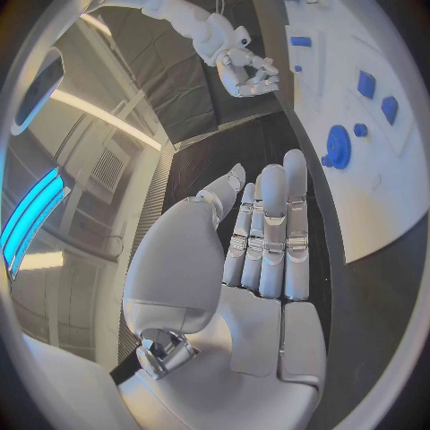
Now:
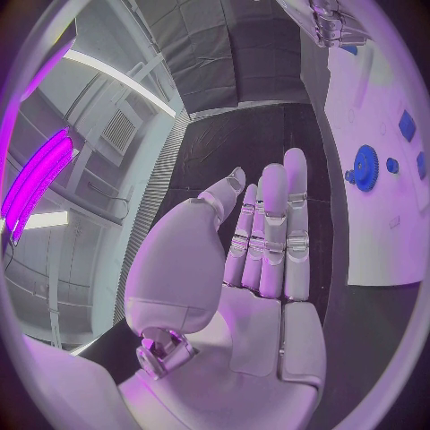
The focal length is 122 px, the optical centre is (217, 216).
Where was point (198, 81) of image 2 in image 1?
[179, 111]
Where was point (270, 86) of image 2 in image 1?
[245, 103]
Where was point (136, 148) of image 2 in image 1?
[126, 184]
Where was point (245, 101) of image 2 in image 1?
[224, 123]
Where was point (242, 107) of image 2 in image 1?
[222, 129]
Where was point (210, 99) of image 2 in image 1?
[191, 127]
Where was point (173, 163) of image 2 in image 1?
[163, 194]
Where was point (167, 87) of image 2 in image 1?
[150, 122]
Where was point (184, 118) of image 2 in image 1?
[170, 149]
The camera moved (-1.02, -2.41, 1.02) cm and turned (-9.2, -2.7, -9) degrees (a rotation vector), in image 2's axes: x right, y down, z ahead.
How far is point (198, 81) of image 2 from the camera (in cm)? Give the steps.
Match in image 1: (179, 111)
Lens distortion: too large to triangulate
Depth by eye ≈ 95.3 cm
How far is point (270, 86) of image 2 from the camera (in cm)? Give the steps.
Match in image 1: (245, 103)
Lens distortion: too large to triangulate
Depth by eye ≈ 82.6 cm
